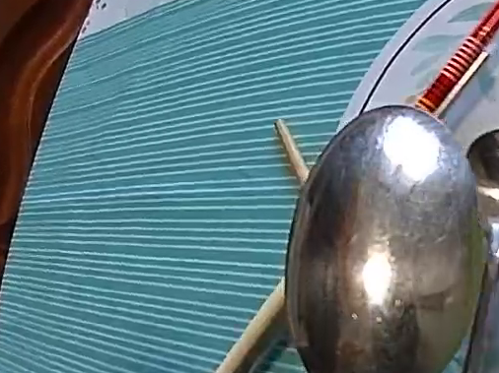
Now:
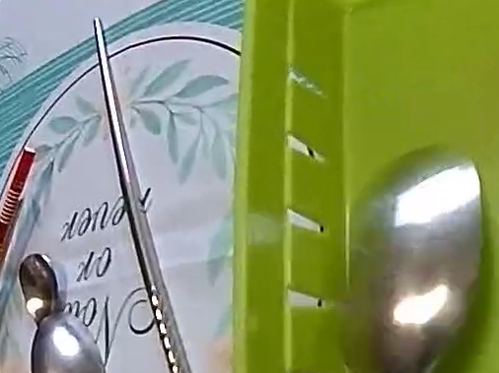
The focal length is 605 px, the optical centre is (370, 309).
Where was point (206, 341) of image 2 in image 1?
out of view
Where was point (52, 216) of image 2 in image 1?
out of view
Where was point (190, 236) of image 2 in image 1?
out of view
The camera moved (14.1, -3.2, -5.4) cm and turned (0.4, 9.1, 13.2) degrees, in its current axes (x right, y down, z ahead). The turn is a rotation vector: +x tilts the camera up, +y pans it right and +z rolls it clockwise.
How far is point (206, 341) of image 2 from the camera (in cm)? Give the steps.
Same point in image 1: out of view, so can't triangulate
Depth ≈ 19.4 cm
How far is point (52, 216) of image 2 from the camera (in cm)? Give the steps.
Same point in image 1: out of view, so can't triangulate
Depth ≈ 23.5 cm
